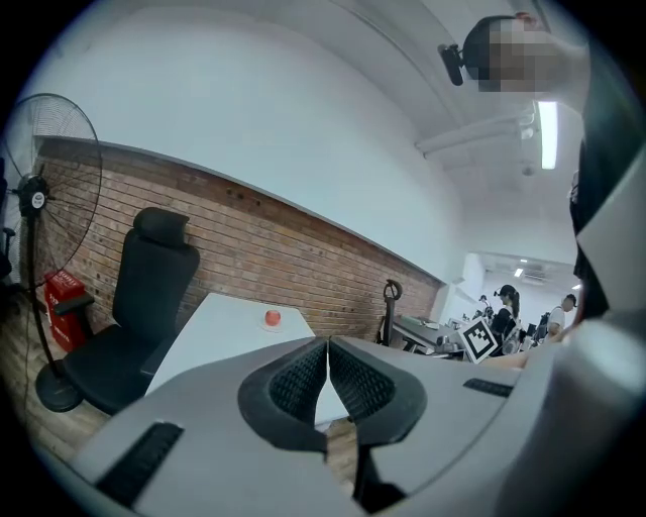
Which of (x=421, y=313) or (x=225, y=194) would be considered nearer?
(x=225, y=194)

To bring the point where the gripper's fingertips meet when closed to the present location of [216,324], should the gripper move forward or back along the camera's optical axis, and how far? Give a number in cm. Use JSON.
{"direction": "forward", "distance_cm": 44.8}

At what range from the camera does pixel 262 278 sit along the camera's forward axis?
98.3cm

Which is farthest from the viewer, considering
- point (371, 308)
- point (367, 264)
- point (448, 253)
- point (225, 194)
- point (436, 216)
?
point (448, 253)

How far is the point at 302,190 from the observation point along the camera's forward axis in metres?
0.897

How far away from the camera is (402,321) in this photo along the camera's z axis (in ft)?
5.226

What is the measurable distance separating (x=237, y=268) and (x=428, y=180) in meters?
2.282

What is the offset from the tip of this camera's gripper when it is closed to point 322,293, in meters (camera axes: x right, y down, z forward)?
(-0.033, 0.217, 1.115)

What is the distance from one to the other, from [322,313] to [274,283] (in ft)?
1.632

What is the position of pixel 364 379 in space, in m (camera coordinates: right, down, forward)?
(0.021, 0.064, 0.068)

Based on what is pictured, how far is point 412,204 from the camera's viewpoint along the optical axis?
4.800 feet

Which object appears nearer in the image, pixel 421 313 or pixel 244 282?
pixel 244 282

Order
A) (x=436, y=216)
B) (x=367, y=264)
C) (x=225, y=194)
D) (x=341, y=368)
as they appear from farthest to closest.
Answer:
(x=436, y=216) → (x=367, y=264) → (x=225, y=194) → (x=341, y=368)

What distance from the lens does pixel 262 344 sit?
0.561 metres

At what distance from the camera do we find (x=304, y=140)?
850 millimetres

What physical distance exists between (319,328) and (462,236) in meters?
3.278

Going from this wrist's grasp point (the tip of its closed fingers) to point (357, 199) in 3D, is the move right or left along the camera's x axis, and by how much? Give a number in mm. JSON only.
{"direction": "right", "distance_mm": 239}

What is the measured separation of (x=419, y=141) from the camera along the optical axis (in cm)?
138.5

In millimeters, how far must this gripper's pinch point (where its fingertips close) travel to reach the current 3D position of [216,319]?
735

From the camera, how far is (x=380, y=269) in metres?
1.525

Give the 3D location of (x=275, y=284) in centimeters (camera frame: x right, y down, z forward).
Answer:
(-35.3, 16.8, 102.8)

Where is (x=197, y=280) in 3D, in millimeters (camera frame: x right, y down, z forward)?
(-797, 124, 782)

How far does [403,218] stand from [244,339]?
159.1 centimetres

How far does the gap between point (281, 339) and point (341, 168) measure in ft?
3.762

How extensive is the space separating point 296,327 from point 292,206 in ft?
2.579

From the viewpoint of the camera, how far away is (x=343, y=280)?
1.314 m

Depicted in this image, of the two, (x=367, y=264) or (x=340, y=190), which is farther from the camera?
(x=367, y=264)
